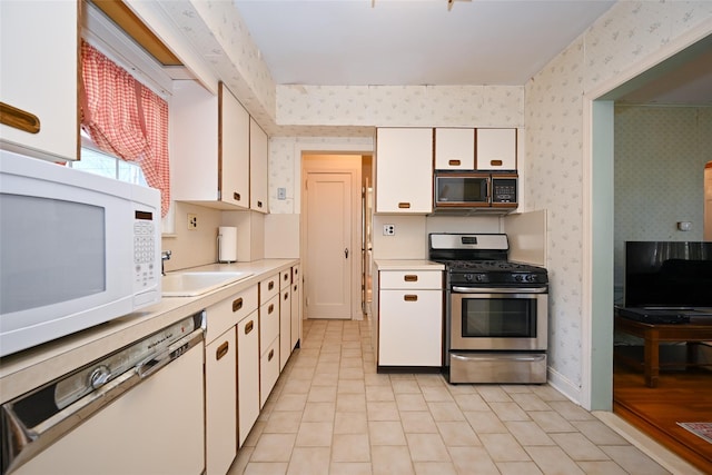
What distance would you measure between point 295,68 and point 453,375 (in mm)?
2737

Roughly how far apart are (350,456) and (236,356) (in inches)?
30.4

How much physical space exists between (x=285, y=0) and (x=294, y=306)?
7.39ft

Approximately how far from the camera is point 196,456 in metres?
1.04

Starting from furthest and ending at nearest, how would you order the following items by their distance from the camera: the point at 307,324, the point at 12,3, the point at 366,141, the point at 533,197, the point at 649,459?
the point at 307,324 → the point at 366,141 → the point at 533,197 → the point at 649,459 → the point at 12,3

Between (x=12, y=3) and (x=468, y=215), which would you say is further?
(x=468, y=215)

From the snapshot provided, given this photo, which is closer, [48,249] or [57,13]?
[48,249]

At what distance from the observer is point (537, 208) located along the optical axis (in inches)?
98.4

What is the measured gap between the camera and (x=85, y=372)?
0.60 metres

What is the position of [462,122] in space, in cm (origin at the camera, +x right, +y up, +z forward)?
(96, 103, 271)

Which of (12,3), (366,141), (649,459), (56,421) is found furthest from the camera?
(366,141)

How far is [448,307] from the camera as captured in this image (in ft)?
7.71

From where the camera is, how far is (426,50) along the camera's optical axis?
7.28 feet

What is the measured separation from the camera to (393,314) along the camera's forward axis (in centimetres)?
242

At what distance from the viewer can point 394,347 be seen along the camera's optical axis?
2.42 metres

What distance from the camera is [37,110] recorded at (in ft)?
2.50

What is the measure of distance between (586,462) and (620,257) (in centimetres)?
207

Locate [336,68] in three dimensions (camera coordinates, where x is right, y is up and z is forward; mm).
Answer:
(-159, 1384, 2465)

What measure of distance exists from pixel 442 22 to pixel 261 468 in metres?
2.72

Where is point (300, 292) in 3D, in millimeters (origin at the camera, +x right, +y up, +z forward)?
(-567, -561, 3100)

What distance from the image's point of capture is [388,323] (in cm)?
242

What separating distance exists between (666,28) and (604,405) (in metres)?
2.13

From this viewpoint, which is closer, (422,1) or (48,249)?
(48,249)
